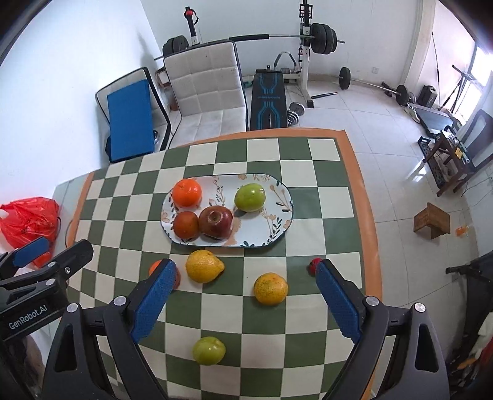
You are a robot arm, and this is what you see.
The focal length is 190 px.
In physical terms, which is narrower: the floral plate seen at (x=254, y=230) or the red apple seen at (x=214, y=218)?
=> red apple
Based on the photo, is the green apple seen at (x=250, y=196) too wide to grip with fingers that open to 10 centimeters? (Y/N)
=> N.
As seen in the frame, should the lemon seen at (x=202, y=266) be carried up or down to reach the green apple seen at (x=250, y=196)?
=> up
